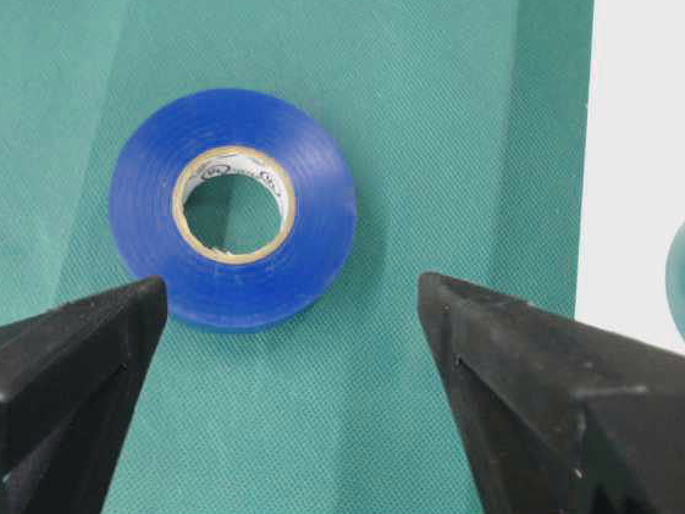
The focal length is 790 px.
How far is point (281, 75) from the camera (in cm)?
26.9
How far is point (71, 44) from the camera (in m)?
0.263
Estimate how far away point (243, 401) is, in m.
0.242
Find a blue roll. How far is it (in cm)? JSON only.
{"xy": [211, 133], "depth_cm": 24.1}
